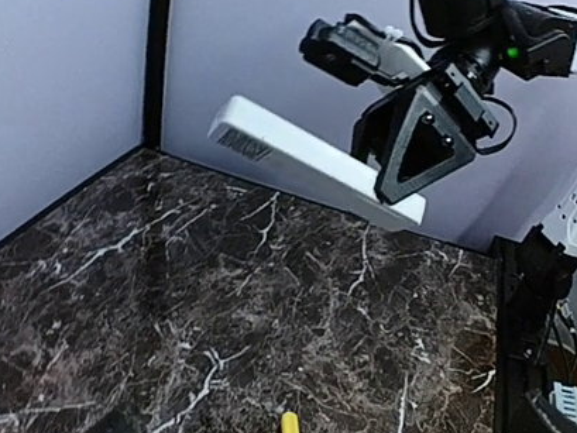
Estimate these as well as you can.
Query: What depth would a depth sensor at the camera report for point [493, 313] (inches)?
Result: As far as I can tell, point [493, 313] is 26.7 inches from the camera.
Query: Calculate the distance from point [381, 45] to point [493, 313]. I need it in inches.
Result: Point [493, 313] lies at a distance from point [381, 45] of about 19.9 inches.
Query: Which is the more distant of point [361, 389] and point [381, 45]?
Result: As for point [361, 389] and point [381, 45], the farther away is point [361, 389].
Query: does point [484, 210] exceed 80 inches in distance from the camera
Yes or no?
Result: no
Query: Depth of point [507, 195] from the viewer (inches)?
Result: Along the camera's viewing axis, point [507, 195] is 31.9 inches out.
